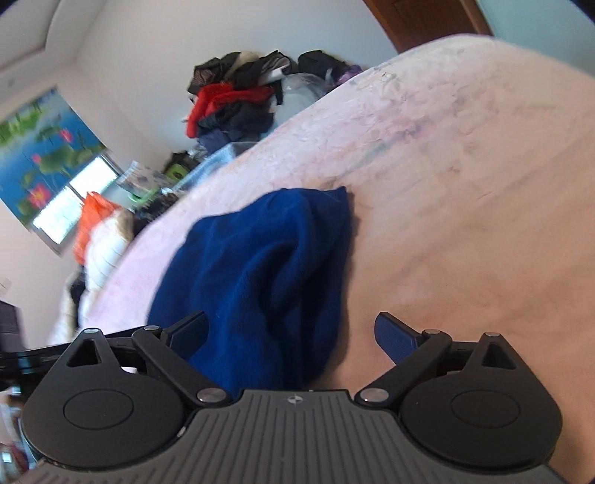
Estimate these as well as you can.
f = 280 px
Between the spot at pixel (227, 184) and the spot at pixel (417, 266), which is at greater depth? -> The spot at pixel (227, 184)
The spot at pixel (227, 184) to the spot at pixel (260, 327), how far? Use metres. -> Approx. 0.48 meters
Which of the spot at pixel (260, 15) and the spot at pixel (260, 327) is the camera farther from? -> The spot at pixel (260, 15)
